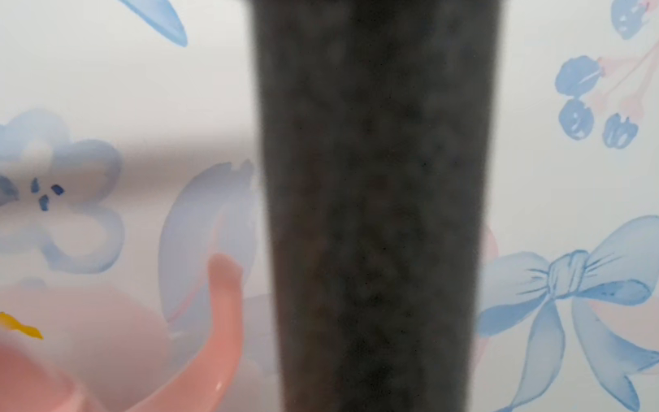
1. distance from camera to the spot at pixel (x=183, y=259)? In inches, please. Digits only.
11.3
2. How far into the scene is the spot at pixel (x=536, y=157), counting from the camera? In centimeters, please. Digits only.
30.4
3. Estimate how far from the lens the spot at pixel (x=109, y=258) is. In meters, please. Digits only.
0.282
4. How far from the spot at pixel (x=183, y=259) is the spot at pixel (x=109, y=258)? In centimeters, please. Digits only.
3.4
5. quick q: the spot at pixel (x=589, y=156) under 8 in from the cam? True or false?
false
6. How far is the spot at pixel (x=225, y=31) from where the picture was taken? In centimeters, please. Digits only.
25.9
